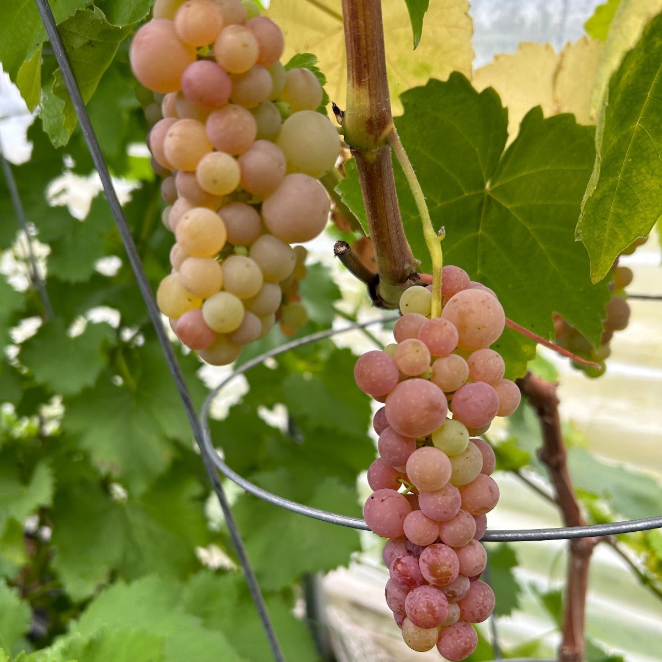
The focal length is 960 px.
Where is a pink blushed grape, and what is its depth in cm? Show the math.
Position in the image: (386, 512)
Edge pixels: (383, 489), (390, 537)
Span in pixels = sqrt((390 - 383)^2 + (537 - 489)^2) = 49 px
True span: about 1.2 cm
Distance = focal length * true span / span in pixels = 960 * 1.2 / 49 = 23.5 cm
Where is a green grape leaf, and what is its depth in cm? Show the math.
Position in the image: (500, 206)
Edge pixels: (426, 86), (595, 343)
Span in pixels = sqrt((595 - 426)^2 + (343 - 86)^2) = 308 px
True span: about 10.3 cm
Distance = focal length * true span / span in pixels = 960 * 10.3 / 308 = 32.1 cm
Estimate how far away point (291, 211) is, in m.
0.249
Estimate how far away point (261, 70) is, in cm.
24.9
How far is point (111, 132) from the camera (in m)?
0.473
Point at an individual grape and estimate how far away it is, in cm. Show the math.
Position in the image: (159, 56)
Edge pixels: (152, 20), (166, 91)
Span in pixels = sqrt((166 - 152)^2 + (91 - 20)^2) = 72 px
True span: about 1.8 cm
Distance = focal length * true span / span in pixels = 960 * 1.8 / 72 = 24.0 cm
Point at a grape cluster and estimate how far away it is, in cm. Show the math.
Position in the image: (609, 323)
Edge pixels: (575, 367), (644, 239)
Span in pixels = sqrt((644 - 575)^2 + (367 - 239)^2) = 145 px
True span: about 5.5 cm
Distance = focal length * true span / span in pixels = 960 * 5.5 / 145 = 36.4 cm
